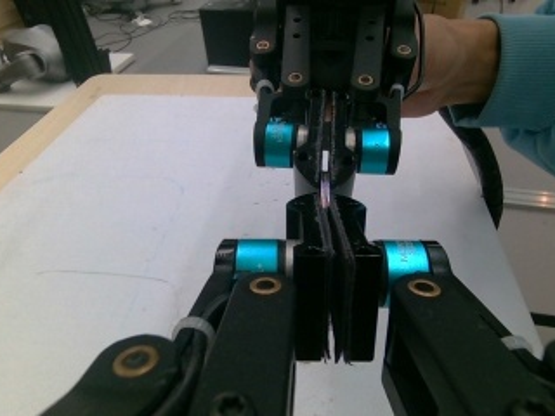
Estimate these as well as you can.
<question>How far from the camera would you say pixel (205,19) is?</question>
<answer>~202.1 centimeters</answer>
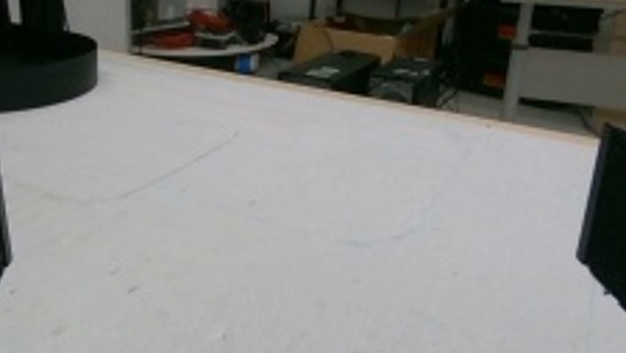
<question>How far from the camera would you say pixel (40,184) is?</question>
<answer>~29.9 centimeters</answer>
